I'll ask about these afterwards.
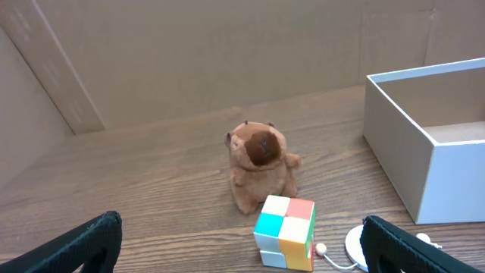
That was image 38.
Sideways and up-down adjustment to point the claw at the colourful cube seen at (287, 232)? 40 mm to the right, 103 mm down
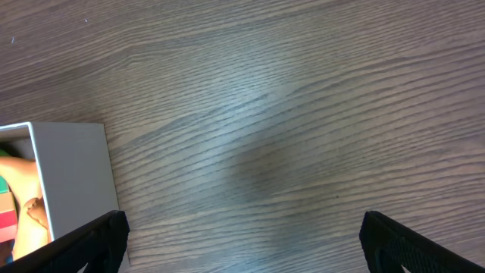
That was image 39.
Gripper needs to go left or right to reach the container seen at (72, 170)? left
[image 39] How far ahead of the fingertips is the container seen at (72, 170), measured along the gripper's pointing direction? 133 mm
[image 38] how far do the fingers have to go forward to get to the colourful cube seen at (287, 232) 92 mm
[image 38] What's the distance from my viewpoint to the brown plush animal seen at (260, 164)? 276 mm
